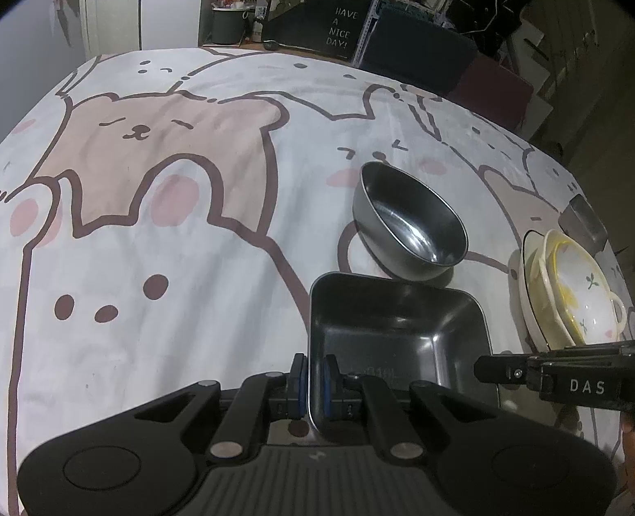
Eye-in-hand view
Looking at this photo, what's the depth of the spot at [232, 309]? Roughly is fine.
About 21 cm.
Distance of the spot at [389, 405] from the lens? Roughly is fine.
About 8 cm.
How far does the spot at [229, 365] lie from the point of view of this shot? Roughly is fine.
About 19 cm.
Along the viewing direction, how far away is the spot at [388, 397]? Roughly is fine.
About 9 cm.
